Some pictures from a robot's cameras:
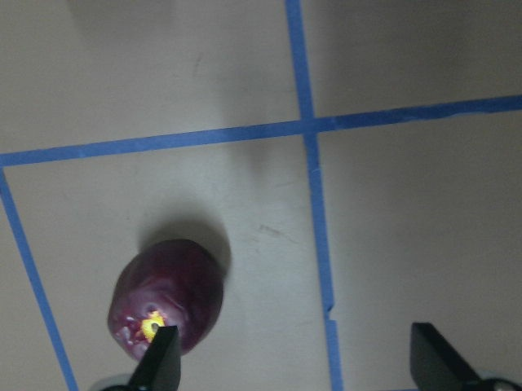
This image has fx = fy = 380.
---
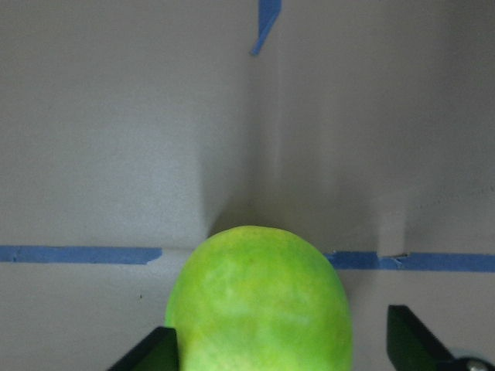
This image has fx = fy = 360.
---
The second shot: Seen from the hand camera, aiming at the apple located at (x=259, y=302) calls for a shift up.
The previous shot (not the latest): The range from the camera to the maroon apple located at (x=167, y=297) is 0.24m.
